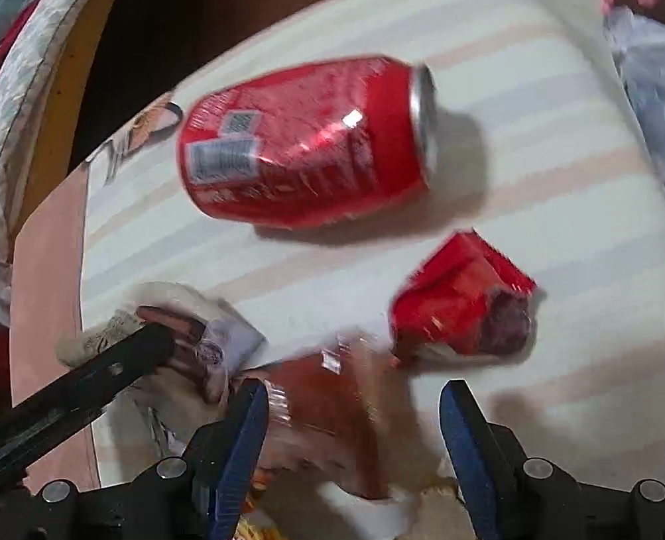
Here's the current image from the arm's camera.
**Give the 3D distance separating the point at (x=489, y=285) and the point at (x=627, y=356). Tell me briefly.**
The distance separating the point at (x=489, y=285) and the point at (x=627, y=356) is roughly 6.9 cm.

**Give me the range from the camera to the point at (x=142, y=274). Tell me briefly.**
From where the picture was taken, the point at (x=142, y=274) is about 25.8 cm away.

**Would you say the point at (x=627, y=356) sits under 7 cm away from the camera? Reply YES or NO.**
NO

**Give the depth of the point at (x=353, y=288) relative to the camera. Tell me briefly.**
The distance from the camera to the point at (x=353, y=288) is 18.8 cm.

